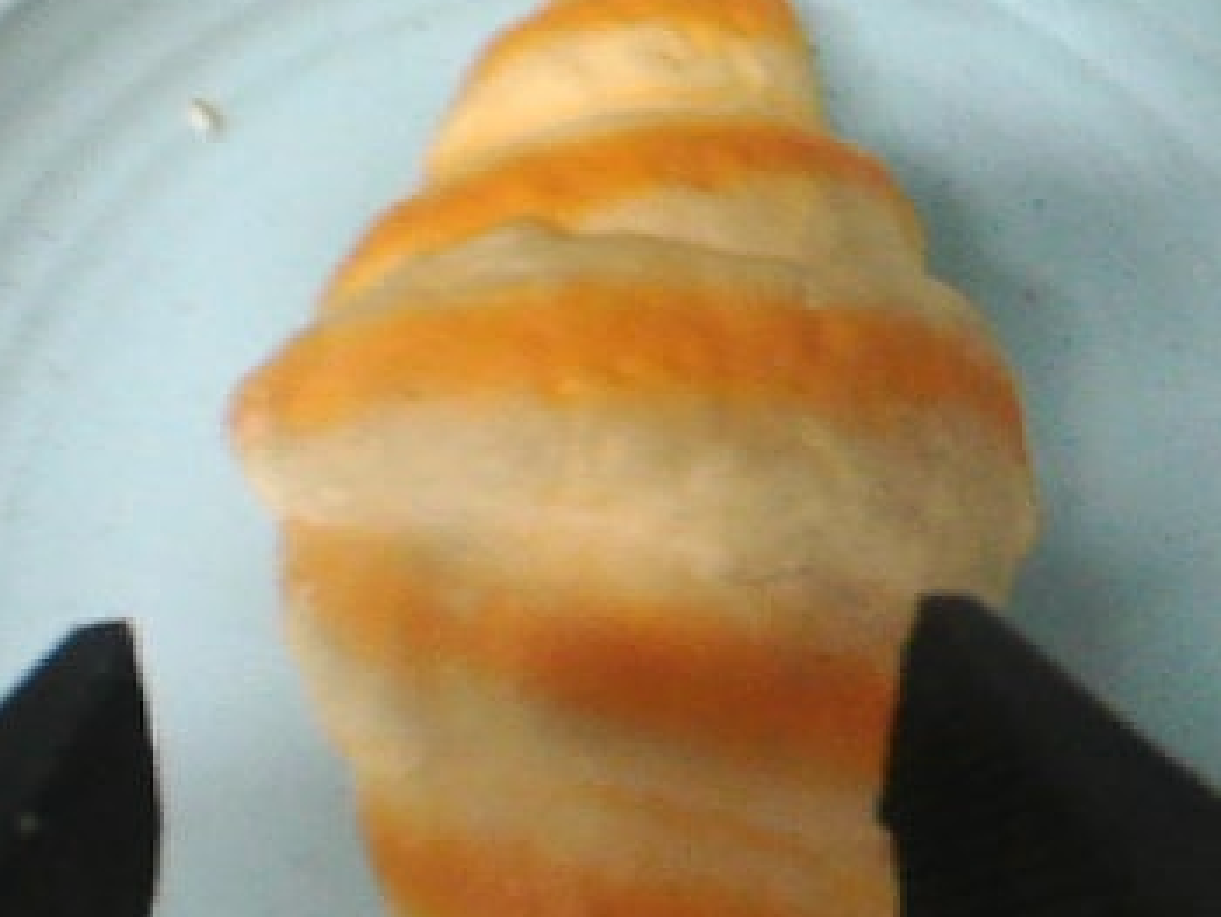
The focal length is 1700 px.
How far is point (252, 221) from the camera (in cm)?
21.0
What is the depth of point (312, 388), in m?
0.170
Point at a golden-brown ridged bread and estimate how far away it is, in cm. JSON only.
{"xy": [629, 441], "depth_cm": 15.7}
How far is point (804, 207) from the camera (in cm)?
17.5
